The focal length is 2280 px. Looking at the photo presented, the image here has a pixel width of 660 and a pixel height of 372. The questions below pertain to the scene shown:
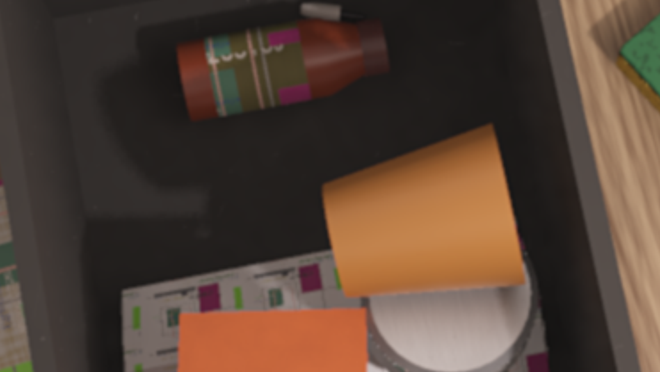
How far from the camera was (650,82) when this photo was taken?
3.979 ft

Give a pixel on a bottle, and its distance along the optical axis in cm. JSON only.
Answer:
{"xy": [278, 64], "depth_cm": 120.6}

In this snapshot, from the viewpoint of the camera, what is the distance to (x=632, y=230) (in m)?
1.229

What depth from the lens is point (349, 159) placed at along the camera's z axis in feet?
4.060

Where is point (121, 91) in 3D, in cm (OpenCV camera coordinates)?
(-11.3, -5.1, 124.9)

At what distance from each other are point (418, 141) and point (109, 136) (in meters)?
0.168

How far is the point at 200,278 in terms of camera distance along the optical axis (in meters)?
1.179

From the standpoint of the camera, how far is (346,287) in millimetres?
1045

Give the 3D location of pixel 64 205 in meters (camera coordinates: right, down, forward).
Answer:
(-0.132, 0.010, 1.148)

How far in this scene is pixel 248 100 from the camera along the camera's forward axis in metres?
1.213

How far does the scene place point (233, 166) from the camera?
4.065ft

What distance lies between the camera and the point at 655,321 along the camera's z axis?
47.98 inches
